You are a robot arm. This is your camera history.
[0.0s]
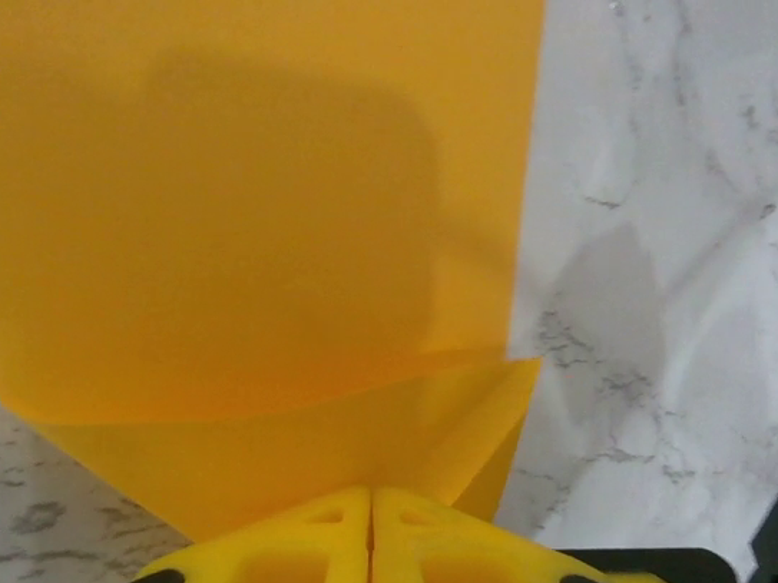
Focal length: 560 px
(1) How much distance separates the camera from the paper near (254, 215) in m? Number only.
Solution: 0.085
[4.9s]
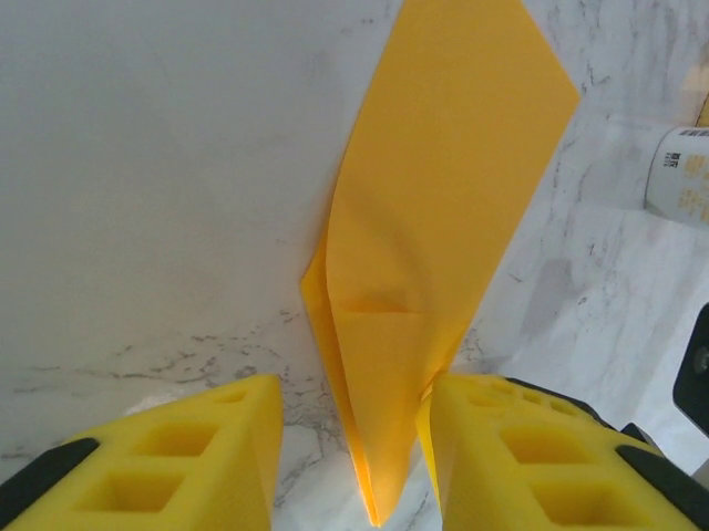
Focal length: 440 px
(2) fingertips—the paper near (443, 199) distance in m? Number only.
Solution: 0.072
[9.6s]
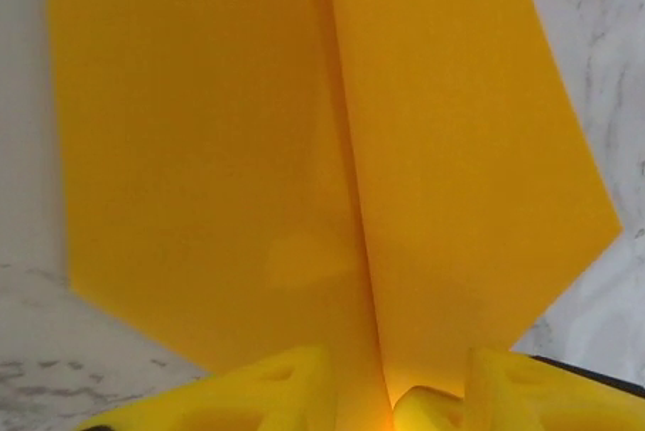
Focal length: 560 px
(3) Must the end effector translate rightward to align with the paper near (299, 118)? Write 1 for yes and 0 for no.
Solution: 0
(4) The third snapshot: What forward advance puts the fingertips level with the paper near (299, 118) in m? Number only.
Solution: 0.039
